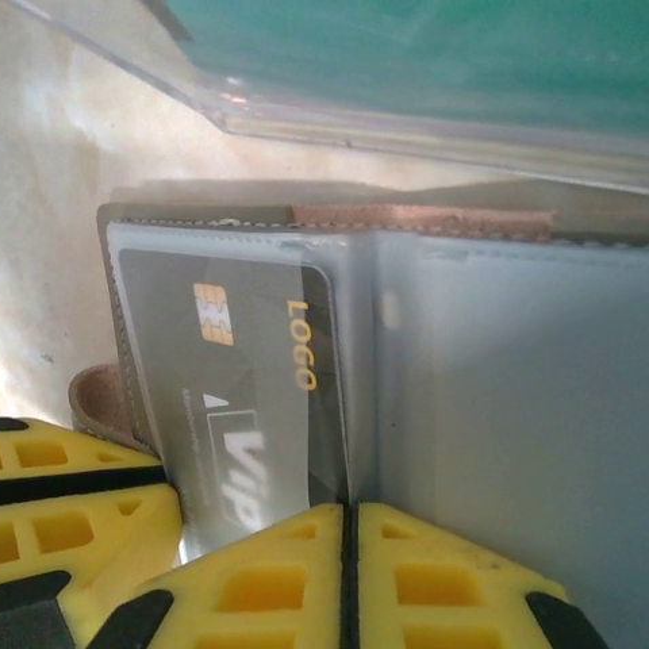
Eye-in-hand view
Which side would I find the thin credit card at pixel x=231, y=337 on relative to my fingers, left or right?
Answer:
Left, I think.
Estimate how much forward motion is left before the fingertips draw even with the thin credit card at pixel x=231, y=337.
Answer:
Roughly 0.5 inches.
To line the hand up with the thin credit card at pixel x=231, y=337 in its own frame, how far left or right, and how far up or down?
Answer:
It's 0.8 inches to the left and 1.3 inches up.
